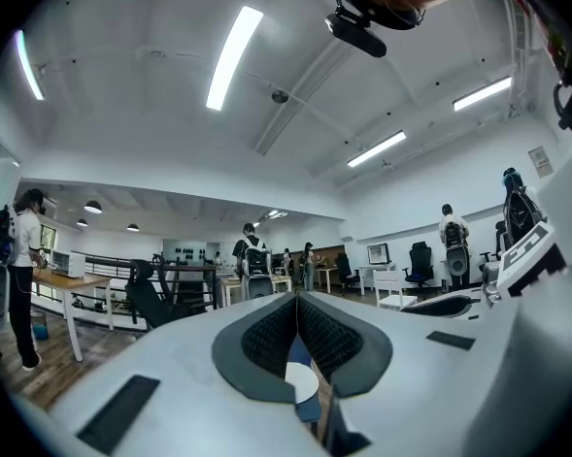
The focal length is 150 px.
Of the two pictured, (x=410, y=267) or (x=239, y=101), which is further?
(x=410, y=267)

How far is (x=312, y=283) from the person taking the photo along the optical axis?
412.8cm

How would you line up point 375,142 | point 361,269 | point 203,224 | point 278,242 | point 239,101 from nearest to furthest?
1. point 239,101
2. point 375,142
3. point 361,269
4. point 203,224
5. point 278,242

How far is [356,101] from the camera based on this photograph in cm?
168.8

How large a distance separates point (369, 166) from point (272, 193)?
2.584 metres

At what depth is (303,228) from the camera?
5742 millimetres

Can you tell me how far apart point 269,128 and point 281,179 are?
3.467ft

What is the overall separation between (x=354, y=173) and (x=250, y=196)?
9.195 feet

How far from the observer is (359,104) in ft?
5.670

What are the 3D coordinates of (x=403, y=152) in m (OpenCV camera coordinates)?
(2.759, -1.765, 2.604)

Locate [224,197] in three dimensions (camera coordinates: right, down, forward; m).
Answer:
(-1.013, -0.506, 2.297)

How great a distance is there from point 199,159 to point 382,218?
406.8 cm

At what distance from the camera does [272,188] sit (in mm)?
2835

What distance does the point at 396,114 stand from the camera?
5.752ft

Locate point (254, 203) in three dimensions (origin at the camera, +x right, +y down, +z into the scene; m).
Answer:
(-0.559, -0.451, 2.576)

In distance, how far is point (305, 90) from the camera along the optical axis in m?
1.619

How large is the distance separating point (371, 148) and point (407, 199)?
1585 millimetres

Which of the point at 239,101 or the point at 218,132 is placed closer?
the point at 239,101

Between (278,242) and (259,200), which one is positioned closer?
(259,200)

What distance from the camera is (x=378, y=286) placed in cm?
149.0

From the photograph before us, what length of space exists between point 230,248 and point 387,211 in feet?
17.128

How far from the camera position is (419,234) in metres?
2.513

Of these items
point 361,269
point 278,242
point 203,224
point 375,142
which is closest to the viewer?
point 375,142
